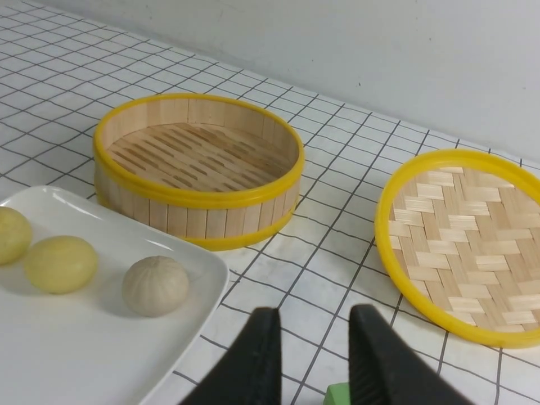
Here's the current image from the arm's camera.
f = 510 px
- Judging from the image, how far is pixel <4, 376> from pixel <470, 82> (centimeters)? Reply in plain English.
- My estimate is 68.5 centimeters.
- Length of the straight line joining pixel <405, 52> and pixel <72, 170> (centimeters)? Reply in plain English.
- 50.2 centimeters
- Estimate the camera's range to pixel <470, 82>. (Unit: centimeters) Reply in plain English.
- The depth is 74.8 centimeters.
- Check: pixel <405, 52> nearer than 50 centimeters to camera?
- No
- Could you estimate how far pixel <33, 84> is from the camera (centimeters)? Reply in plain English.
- Approximately 73.7 centimeters.
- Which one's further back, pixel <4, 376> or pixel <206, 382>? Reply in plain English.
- The more distant is pixel <4, 376>.
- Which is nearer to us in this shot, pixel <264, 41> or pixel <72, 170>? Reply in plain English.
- Pixel <72, 170> is closer.
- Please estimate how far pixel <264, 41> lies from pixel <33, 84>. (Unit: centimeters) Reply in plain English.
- Straight line: 36.3 centimeters.
